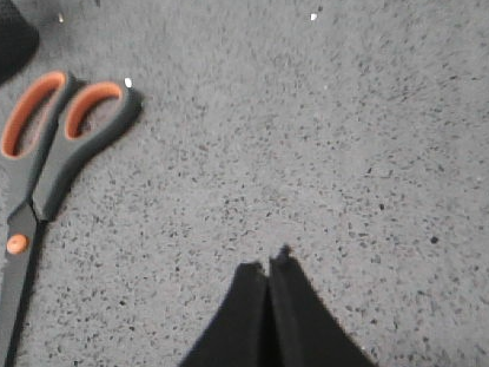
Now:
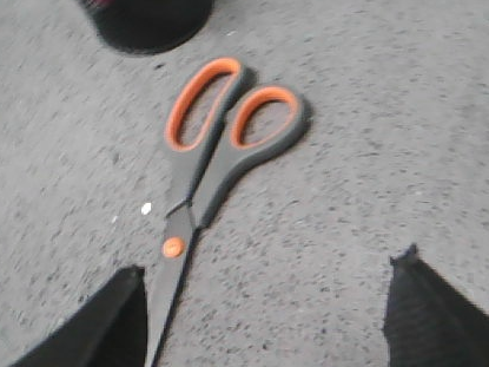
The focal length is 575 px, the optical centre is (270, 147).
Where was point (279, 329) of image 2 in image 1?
[135, 282]
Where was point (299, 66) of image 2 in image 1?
[126, 67]
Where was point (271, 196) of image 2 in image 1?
[112, 175]
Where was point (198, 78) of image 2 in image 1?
[29, 96]
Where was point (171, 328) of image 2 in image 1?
[25, 319]
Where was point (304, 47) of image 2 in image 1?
[129, 52]
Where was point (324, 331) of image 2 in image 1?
[178, 268]
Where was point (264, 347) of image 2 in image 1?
[122, 303]
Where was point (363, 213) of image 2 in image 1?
[199, 162]
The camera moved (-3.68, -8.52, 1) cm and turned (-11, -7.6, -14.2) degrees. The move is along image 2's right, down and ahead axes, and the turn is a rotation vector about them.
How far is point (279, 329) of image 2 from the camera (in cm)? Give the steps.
Match in image 1: (135, 282)
Lens distortion: small
Without the rotation = (135, 282) rotated by (11, 7.6, 14.2) degrees = (201, 142)
Shift in y = 142 - 329 = -187 px
Pixels from centre = 142 - 147 = -5 px
Depth = (focal length · move down - pixels from centre · move ahead) / shift = (575 · (-8.52) - (-5) · 1) / (-187) = (-4899 - (-5)) / (-187) = -4894 / (-187) = 26.2 cm
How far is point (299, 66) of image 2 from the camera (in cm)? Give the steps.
Match in image 1: (126, 67)
Lens distortion: small
Without the rotation = (126, 67) rotated by (11, 7.6, 14.2) degrees = (237, -71)
Shift in y = -71 - 66 = -137 px
Pixels from centre = -71 - 147 = -218 px
Depth = (focal length · move down - pixels from centre · move ahead) / shift = (575 · (-8.52) - (-218) · 1) / (-137) = (-4899 - (-218)) / (-137) = -4681 / (-137) = 34.2 cm
